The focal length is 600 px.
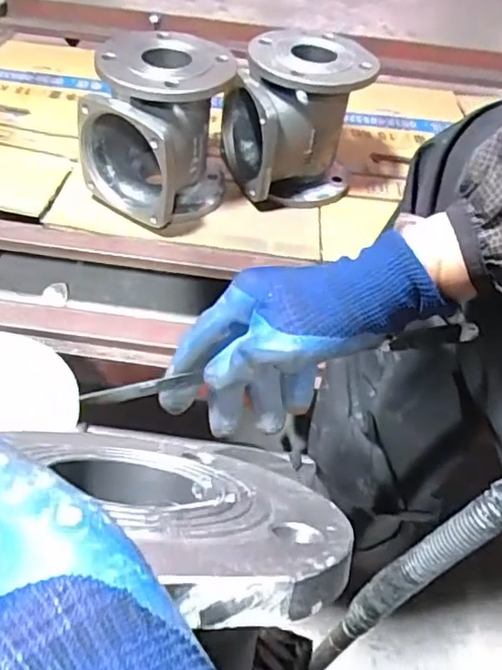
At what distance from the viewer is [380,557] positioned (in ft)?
1.993

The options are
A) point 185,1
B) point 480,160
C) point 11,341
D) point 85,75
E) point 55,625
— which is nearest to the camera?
point 55,625

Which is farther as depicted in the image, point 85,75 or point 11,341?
point 85,75

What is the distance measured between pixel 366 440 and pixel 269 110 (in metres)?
0.453

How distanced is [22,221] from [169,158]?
0.224 metres

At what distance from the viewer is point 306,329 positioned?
1.097 feet

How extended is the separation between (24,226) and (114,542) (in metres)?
0.709

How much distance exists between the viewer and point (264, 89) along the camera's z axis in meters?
0.781

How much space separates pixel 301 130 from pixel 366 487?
19.33 inches

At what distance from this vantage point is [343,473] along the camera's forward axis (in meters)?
0.552

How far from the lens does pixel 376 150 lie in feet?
3.400

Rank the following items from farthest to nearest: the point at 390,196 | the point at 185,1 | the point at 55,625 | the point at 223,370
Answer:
the point at 185,1 > the point at 390,196 > the point at 223,370 > the point at 55,625

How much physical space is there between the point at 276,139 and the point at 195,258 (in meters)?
0.192

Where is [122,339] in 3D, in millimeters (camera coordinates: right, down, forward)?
(-147, 4, 682)

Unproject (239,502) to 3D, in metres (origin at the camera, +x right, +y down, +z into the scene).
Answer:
(-0.005, 0.065, 0.244)

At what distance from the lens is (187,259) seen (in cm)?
78.5

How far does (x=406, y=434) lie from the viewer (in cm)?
51.4

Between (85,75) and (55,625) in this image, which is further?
(85,75)

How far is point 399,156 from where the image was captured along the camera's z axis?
1.030 m

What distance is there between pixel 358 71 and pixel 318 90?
0.069 metres

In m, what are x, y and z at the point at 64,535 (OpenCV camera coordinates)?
(-0.043, 0.046, 0.142)

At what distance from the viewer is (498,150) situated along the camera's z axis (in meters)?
0.316

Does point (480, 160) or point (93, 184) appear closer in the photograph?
point (480, 160)
